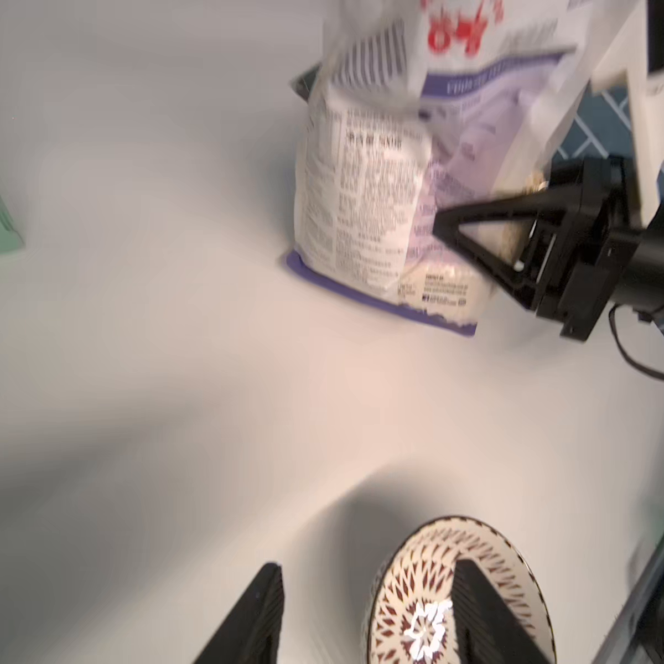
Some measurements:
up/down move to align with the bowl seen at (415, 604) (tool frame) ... 150 millimetres down
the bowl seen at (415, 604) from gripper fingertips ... 173 millimetres
